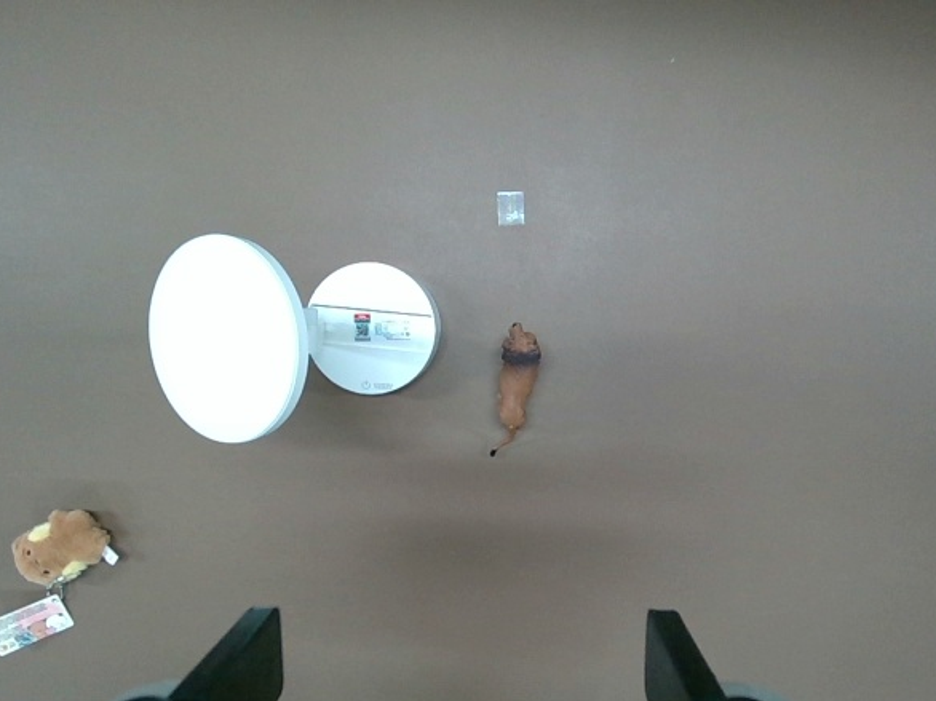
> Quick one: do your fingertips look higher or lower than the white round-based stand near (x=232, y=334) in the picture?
The fingertips are lower in the picture.
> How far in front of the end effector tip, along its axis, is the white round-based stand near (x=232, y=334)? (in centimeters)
18.5 centimeters more.
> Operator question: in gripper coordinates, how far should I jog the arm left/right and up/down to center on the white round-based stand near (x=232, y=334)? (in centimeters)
Shift 14.1 centimeters left and 7.7 centimeters up.
